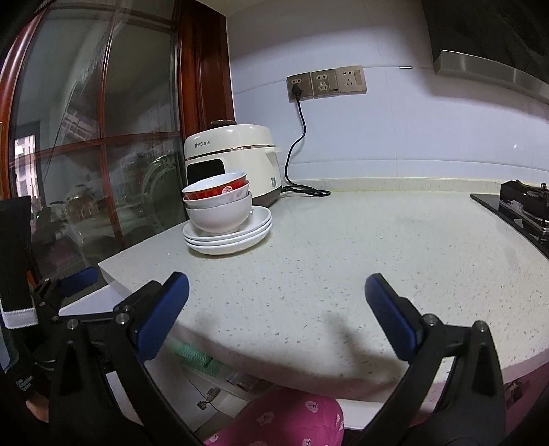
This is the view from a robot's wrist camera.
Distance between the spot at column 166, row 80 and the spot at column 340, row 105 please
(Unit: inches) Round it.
23
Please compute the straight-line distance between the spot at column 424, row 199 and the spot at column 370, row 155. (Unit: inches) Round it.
9
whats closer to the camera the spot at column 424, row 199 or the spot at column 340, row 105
spot at column 424, row 199
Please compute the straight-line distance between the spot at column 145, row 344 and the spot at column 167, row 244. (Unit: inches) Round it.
13
